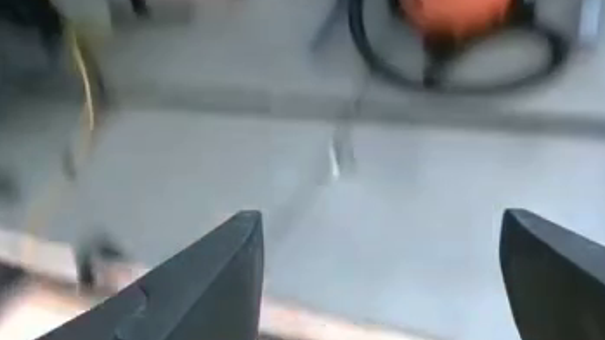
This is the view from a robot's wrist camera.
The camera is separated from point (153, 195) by 221.1 centimetres.
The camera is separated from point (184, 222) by 205.7 centimetres.
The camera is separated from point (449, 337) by 147.1 centimetres.
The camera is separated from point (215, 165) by 223.8 centimetres.
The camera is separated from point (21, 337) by 71.6 centimetres.
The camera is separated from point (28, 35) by 323.1 centimetres.
